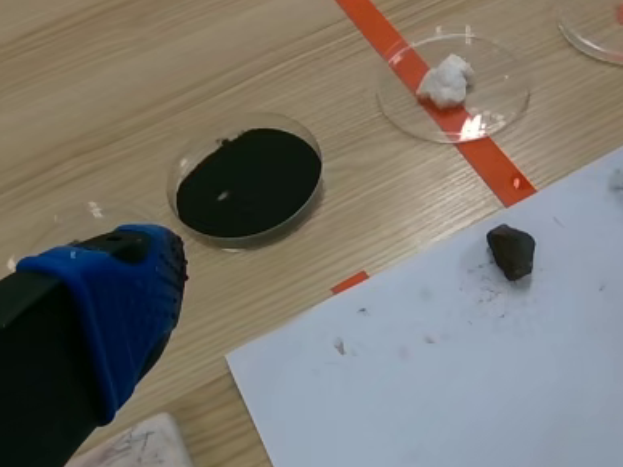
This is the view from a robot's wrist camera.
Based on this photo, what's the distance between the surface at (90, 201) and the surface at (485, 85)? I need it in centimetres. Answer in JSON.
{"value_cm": 24.3}
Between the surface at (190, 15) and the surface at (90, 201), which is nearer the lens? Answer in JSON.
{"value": "surface at (90, 201)"}
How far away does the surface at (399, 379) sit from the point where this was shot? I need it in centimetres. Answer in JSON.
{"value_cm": 28.6}
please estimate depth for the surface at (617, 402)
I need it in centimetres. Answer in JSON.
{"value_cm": 26.2}
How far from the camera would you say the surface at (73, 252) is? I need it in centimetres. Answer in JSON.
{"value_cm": 9.4}
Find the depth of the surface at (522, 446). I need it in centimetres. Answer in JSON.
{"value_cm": 26.0}
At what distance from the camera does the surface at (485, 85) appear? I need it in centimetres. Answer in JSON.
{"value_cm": 37.5}
